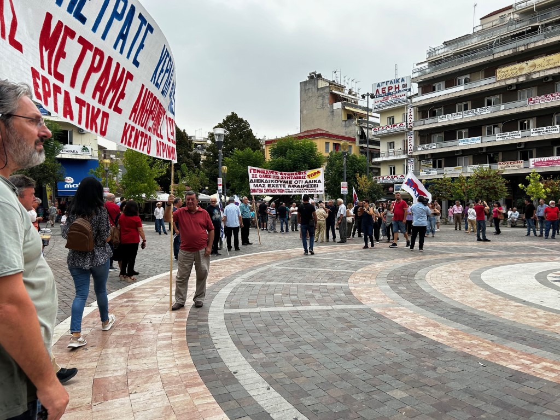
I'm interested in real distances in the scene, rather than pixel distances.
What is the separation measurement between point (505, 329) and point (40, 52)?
19.0 ft

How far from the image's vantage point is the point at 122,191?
37.8 m

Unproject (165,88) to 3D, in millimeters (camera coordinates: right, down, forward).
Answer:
(-1383, -1468, 4559)

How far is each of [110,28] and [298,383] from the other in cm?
348

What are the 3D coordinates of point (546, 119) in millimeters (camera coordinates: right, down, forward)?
(24057, -8184, 34156)

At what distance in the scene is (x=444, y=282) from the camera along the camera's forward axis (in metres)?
7.86

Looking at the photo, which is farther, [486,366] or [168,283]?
[168,283]

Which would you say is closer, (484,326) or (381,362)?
(381,362)

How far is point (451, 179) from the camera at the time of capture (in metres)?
38.3

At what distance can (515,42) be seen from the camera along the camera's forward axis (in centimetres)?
3525

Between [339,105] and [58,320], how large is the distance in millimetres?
56181

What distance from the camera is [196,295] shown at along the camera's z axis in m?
6.10

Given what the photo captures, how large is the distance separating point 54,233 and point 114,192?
633 inches

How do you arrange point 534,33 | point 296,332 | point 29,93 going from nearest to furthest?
1. point 29,93
2. point 296,332
3. point 534,33

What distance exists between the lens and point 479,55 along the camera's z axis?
3781 cm

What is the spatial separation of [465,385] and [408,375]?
498mm

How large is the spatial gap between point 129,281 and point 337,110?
53.6 metres

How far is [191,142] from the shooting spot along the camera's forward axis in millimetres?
54500

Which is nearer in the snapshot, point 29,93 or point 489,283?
point 29,93

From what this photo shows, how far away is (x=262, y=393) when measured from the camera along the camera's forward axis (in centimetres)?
329

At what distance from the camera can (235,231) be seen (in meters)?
13.3

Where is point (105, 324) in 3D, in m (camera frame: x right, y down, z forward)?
(-2.24, 1.47, 4.85)

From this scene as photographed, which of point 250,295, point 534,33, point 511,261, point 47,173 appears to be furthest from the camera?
point 534,33
